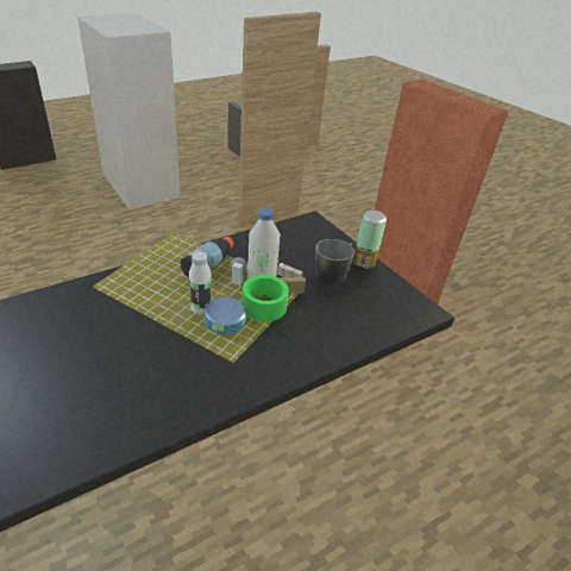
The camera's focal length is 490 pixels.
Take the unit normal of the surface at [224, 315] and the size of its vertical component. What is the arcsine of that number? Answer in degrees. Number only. 89
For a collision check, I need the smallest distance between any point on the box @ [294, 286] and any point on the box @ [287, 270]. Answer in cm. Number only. 2.0
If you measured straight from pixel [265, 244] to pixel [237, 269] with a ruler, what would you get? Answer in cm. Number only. 10.1
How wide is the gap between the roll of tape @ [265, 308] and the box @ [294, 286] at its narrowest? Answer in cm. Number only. 1.2
